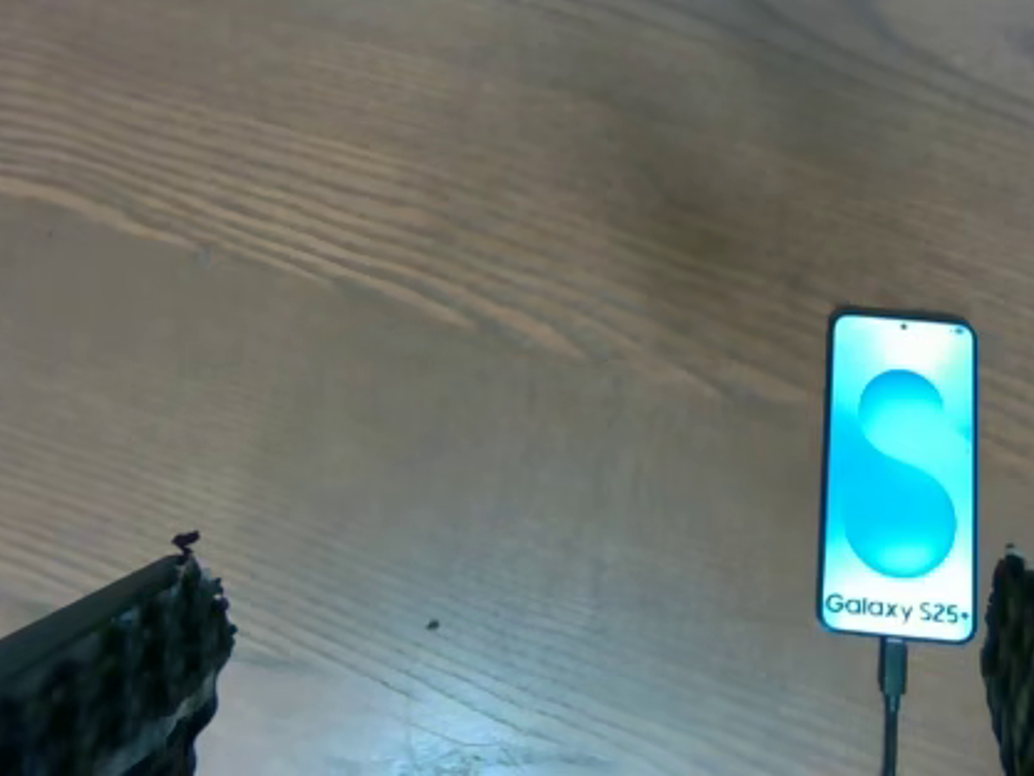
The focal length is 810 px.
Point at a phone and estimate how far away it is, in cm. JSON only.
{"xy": [896, 551], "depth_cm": 39.0}
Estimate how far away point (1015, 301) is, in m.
0.426
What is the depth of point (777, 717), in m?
0.379
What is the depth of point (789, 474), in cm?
40.6
